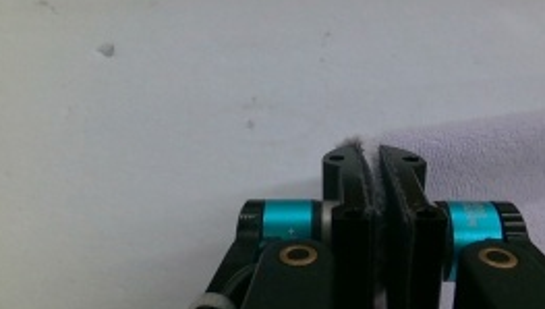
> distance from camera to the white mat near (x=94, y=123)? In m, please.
0.143 m.
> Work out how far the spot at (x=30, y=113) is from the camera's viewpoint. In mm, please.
143 mm.
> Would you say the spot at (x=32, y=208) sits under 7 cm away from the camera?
No.
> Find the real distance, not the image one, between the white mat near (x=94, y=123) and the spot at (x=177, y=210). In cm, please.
4.1 cm.
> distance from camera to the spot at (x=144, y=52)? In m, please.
0.167 m.
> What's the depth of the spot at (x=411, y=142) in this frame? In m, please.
0.145 m.
